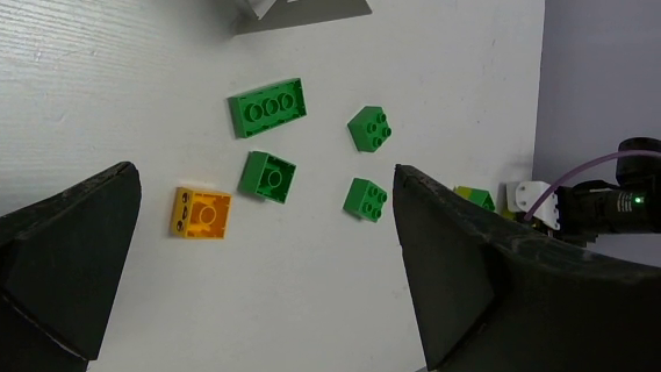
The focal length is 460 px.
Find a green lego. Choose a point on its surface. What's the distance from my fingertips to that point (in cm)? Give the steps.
Where the fingertips would meet: pixel (264, 174), depth ≈ 14.9 cm
Green lego: pixel (267, 107), depth ≈ 35.0 cm
Forward = object depth − fingertip depth = 35.0 − 14.9 = 20.1 cm
Right of the fingertips ≈ -0.5 cm
Down from the fingertips ≈ -2.9 cm
Total distance = √(forward² + right² + down²) = √(20.1² + (-0.5)² + (-2.9)²) = 20.3 cm
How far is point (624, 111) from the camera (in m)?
0.68
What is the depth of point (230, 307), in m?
0.35
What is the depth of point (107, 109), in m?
0.28
